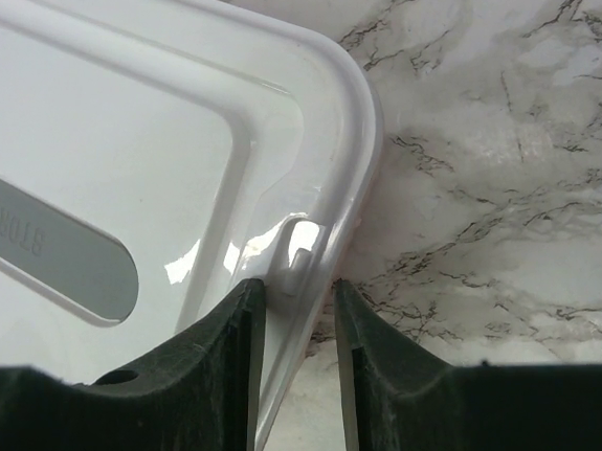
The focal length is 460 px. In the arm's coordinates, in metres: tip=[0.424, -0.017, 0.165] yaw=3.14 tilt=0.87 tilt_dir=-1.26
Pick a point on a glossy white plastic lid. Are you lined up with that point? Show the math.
Glossy white plastic lid: at (169, 118)
Where the gripper would land if lowered straight down: (298, 288)
Gap right in the image ≈ -0.045 m
Gap up in the image ≈ 0.058 m
Image right, in the arm's axes = (cos(yaw), sin(yaw)) = (cos(3.14), sin(3.14)) = (-1.000, 0.002)
Image up, in the arm's axes = (-sin(yaw), cos(yaw)) = (-0.002, -1.000)
Move = gap right × image right + gap up × image up = -0.045 × (-1.000, 0.002) + 0.058 × (-0.002, -1.000) = (0.045, -0.058) m
Goal = tip + move = (0.424, -0.017) + (0.045, -0.058) = (0.469, -0.075) m
Length of the move = √(0.045² + (-0.058)²) = 0.073 m
Lined up (within 0.02 m)? 0.073 ≥ 0.02, so no
